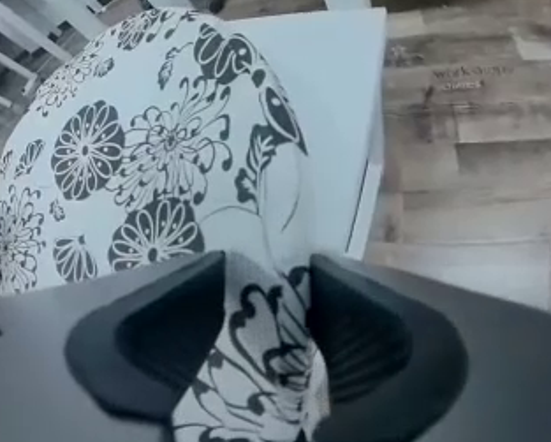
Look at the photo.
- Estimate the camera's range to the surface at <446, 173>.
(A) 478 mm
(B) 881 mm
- (A)
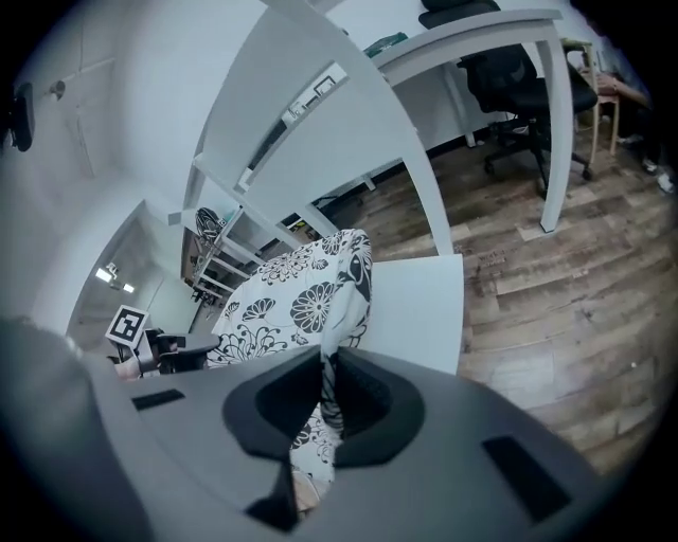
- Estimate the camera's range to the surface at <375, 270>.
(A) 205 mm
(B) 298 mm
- (B)
